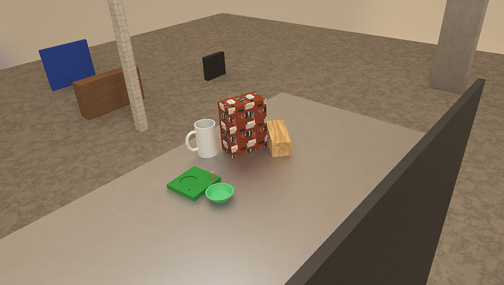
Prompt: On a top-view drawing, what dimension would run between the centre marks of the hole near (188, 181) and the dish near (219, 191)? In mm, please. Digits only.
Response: 110

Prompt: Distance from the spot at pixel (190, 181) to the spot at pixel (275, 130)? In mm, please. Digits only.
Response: 333

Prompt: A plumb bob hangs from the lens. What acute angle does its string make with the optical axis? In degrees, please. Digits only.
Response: 60

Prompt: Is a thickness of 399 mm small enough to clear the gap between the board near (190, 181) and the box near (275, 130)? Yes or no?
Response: no

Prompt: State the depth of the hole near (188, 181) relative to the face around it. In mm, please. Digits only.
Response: 4

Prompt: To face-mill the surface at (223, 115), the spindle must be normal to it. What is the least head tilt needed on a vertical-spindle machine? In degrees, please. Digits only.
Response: 90

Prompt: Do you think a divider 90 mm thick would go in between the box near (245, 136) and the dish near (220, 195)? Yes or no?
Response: yes

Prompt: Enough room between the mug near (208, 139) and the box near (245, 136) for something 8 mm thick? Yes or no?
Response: yes

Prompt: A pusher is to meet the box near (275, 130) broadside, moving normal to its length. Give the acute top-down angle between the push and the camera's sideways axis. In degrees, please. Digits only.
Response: 4

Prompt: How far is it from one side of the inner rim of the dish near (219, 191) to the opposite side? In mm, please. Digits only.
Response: 69

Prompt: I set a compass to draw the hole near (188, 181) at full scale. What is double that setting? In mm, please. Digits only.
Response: 51

